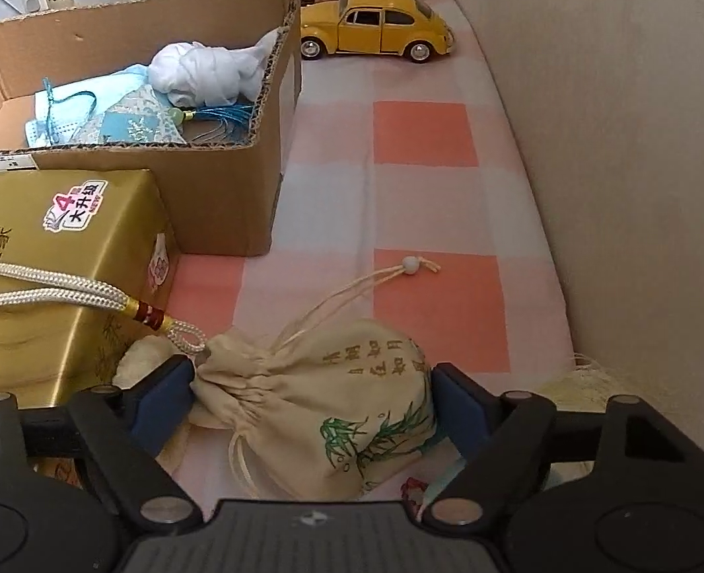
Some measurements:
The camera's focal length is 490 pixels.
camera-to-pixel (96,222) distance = 145 mm.
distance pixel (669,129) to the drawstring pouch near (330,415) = 138 mm.
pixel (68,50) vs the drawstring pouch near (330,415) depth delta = 120 mm.
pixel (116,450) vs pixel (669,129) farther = Pixel (669,129).
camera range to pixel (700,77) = 110 mm.
